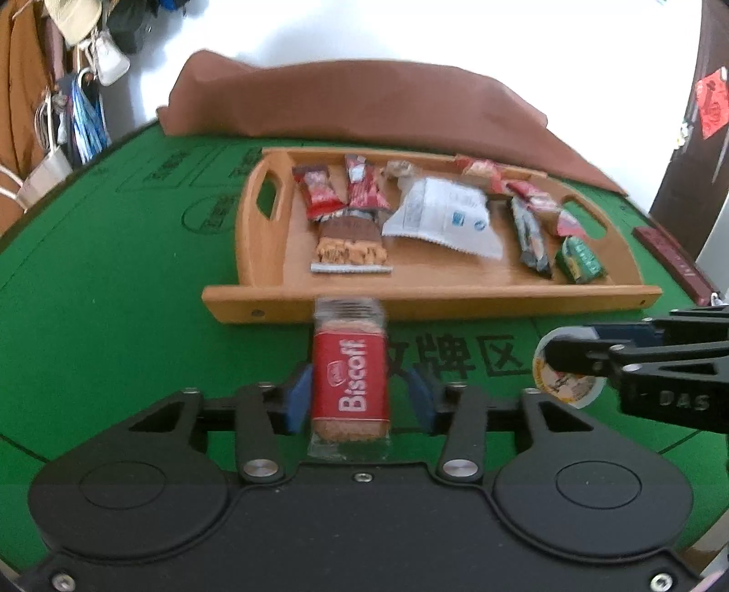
1. How much extra distance from the camera does the spot at pixel (434,158) have compared with the green table at (114,342)?
A. 216 millimetres
B. 317 millimetres
A
2. At what distance from the camera does the Biscoff packet at (350,380) appear?
A. 91 millimetres
B. 147 millimetres
C. 57 millimetres
B
3. Please tell me the depth of the spot at pixel (464,153) as seen from the camera.
A. 1041 millimetres
B. 722 millimetres
C. 500 millimetres
C
4. What's the as-the-crow-flies distance from the Biscoff packet at (350,380) to the green table at (114,342)?
A. 352 millimetres
B. 162 millimetres
B
5. i need the depth for the spot at pixel (239,382)
A. 303 millimetres
B. 174 millimetres
B
6. How far away from the viewer does the spot at pixel (549,115) sit?
A. 1853 millimetres
B. 449 millimetres
C. 221 millimetres
D. 913 millimetres
D
7. Is the separation between the spot at pixel (136,304) and the camera under 300 millimetres?
A. No
B. Yes
B
